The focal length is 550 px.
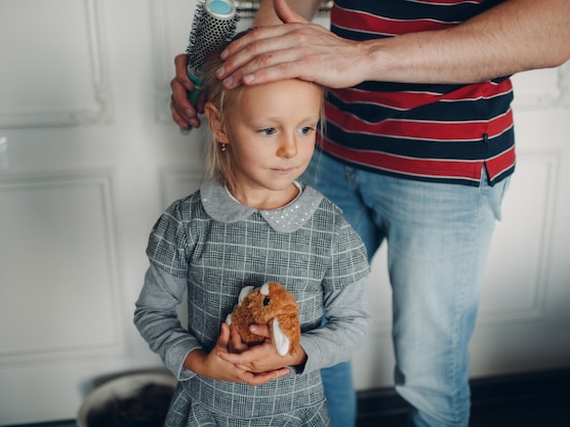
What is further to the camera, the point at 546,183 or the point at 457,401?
the point at 546,183

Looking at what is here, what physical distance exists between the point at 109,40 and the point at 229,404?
99 cm

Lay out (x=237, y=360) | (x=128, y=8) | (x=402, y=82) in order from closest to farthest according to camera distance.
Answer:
(x=237, y=360), (x=402, y=82), (x=128, y=8)

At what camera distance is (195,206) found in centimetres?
97

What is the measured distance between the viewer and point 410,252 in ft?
3.65

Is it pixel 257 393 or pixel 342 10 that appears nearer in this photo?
pixel 257 393

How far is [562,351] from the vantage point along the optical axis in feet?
6.43

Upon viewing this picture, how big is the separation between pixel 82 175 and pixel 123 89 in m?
0.27

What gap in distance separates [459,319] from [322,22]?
0.87m

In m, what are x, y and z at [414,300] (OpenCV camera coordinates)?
(0.27, 0.18, 1.14)

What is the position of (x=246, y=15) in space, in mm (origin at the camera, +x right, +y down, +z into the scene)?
(-103, -528, 1470)

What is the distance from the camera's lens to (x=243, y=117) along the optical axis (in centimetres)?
89

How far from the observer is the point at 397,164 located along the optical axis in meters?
1.08

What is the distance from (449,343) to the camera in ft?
3.81

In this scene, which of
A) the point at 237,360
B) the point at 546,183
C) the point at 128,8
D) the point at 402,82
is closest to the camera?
the point at 237,360

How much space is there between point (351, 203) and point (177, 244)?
0.43 meters

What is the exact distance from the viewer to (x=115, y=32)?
4.72 feet

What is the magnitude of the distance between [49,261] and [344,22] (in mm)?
1077

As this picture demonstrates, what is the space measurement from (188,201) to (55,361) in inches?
38.9

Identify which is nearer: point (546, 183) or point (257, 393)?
point (257, 393)

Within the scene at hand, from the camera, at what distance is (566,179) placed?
5.81ft

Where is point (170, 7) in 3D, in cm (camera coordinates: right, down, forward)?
(-30, -54, 144)

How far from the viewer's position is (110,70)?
1.46 meters
